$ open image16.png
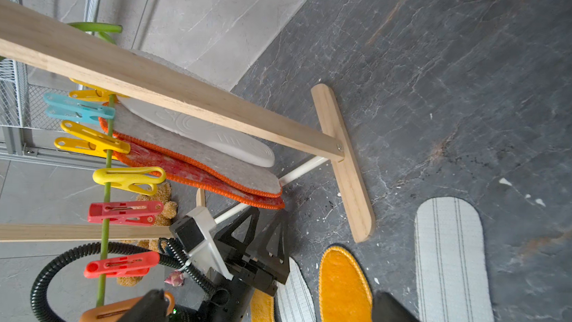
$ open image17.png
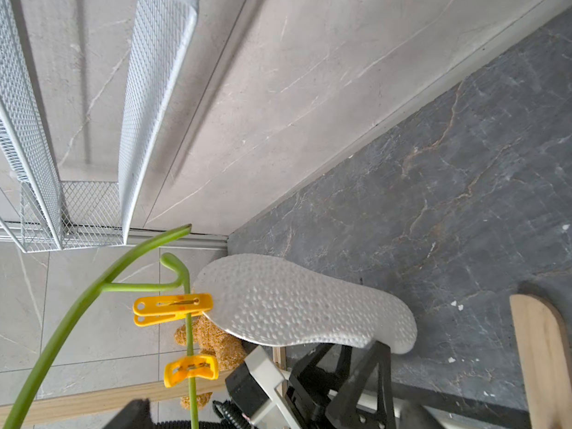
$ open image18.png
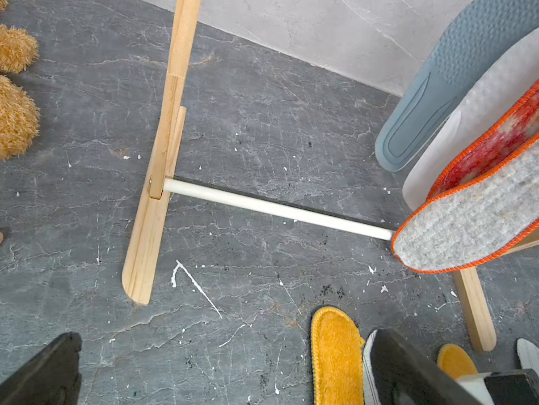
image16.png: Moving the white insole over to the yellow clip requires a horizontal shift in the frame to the left.
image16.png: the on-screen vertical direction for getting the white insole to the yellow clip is up
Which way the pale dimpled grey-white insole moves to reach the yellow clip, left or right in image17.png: left.
